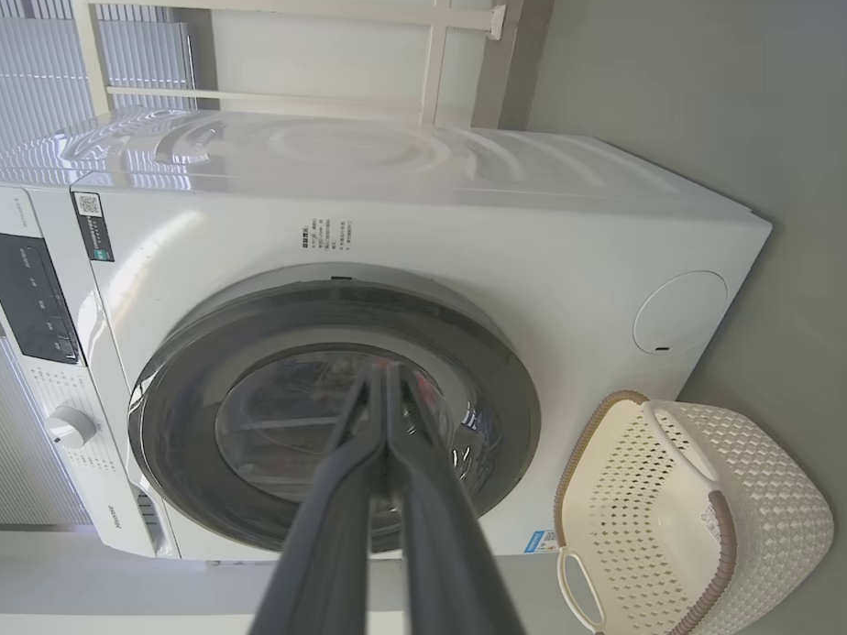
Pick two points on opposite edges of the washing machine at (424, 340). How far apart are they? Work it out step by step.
Real size ≈ 73.9 cm
Edge pixels: (5, 330), (704, 347)
Size in the image = sqrt((704 - 5)^2 + (347 - 330)^2) = 699 px
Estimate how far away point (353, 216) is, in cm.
38.4
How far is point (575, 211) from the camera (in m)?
0.40
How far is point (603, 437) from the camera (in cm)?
54.9
